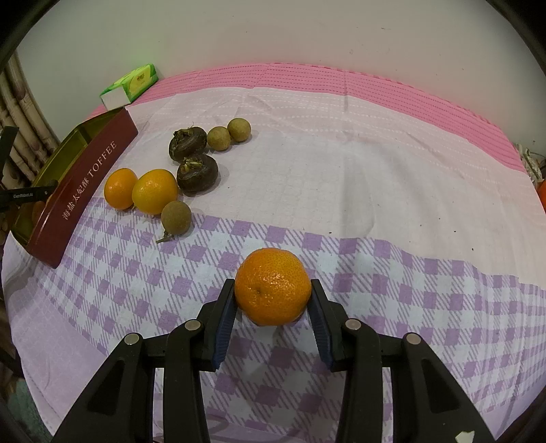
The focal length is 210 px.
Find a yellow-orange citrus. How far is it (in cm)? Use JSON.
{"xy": [272, 280], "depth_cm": 9.8}
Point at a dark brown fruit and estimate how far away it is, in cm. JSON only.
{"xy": [198, 171], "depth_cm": 15.7}
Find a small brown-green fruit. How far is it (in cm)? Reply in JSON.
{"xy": [218, 139], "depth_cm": 18.4}
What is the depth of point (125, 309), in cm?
12.3
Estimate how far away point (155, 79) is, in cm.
38.0
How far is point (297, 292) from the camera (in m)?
0.098
